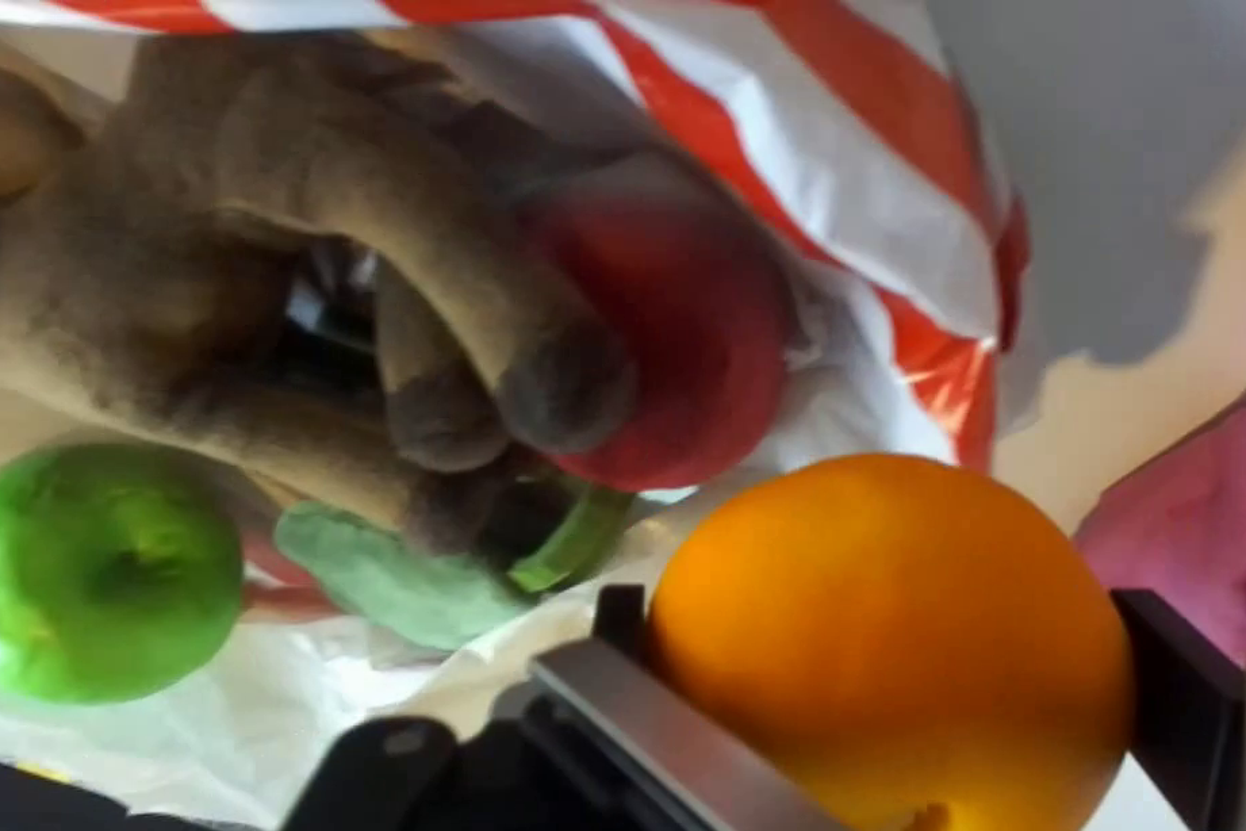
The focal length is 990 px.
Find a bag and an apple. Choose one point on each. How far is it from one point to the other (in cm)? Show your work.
Bag: pixel (851, 150), depth: about 16.2 cm
Apple: pixel (100, 575), depth: about 27.9 cm
Offset in the image plane: about 20.8 cm
Depth offset = 27.9 - 16.2 = 11.7 cm
Total distance = sqrt(offset in the image plane^2 + depth offset^2) = sqrt(20.8^2 + 11.7^2) = 23.9 cm
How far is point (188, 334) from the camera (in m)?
0.21
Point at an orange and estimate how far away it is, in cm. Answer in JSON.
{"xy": [892, 611], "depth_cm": 12.9}
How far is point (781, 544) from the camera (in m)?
0.14
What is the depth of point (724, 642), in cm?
13.2
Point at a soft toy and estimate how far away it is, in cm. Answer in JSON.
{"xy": [135, 272], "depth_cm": 20.4}
